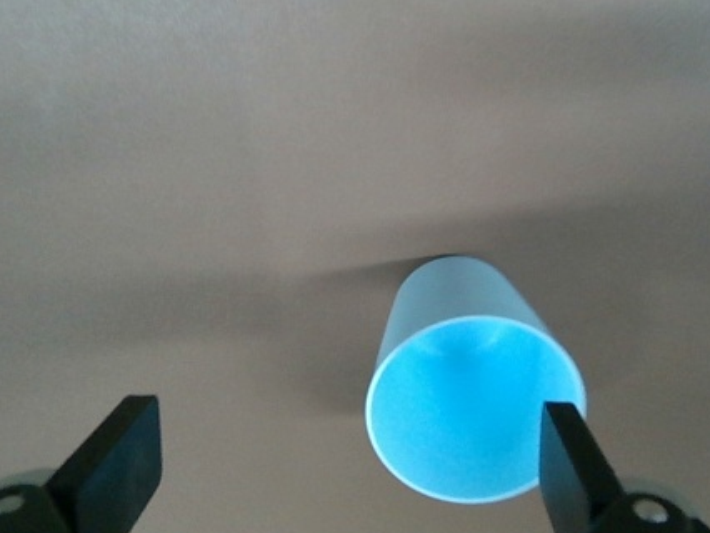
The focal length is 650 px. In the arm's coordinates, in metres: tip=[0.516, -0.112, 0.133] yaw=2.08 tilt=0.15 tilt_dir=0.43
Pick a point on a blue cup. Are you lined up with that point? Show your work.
Blue cup: pixel (470, 363)
Going straight down, the gripper lands at: (372, 254)
Error right in the image ≈ 0.045 m
Error up in the image ≈ -0.054 m
Image right, in the arm's axes = (cos(yaw), sin(yaw)) = (cos(2.08), sin(2.08)) = (-0.487, 0.873)
Image up, in the arm's axes = (-sin(yaw), cos(yaw)) = (-0.873, -0.487)
Move = error right × image right + error up × image up = 0.045 × (-0.487, 0.873) + (-0.054) × (-0.873, -0.487) = (0.025, 0.066) m
New position = tip + move = (0.516, -0.112) + (0.025, 0.066) = (0.541, -0.046) m
Distance to move = √(0.025² + 0.066²) = 0.071 m
Lined up (within 0.02 m)? 0.071 ≥ 0.02, so no
